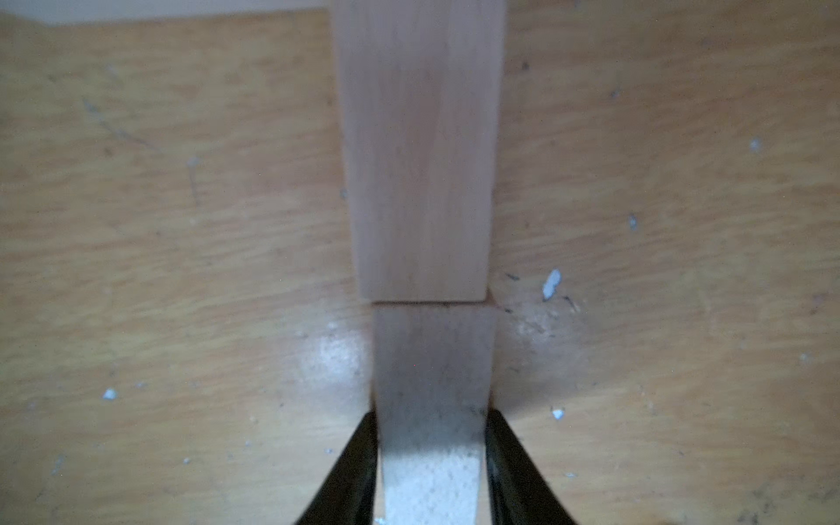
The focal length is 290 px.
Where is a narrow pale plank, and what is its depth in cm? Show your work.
Position in the image: (415, 409)
Edge pixels: (377, 414), (485, 414)
Span in the image = 485 - 377 = 108 px
True span ≈ 3.2 cm
Distance = focal length × true span / span in the image = 290 × 3.2 / 108 = 8.6 cm
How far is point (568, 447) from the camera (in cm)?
10.1
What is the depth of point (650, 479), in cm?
10.8
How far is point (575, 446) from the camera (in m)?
0.101
